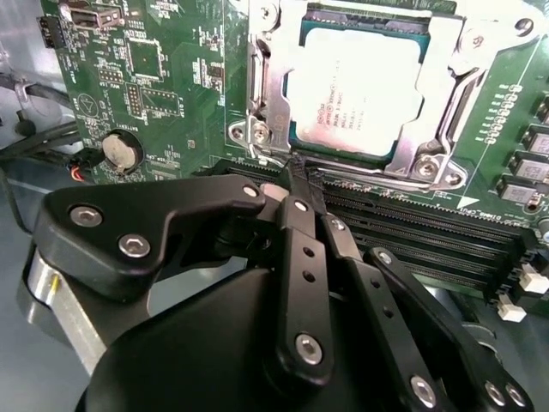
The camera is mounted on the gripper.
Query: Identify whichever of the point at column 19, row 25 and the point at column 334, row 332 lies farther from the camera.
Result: the point at column 19, row 25
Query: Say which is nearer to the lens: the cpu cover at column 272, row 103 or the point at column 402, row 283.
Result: the point at column 402, row 283
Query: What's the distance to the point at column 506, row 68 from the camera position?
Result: 111 millimeters
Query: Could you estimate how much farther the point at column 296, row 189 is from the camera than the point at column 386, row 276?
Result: 21 millimeters
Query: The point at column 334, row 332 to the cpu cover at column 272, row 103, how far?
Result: 92 millimeters
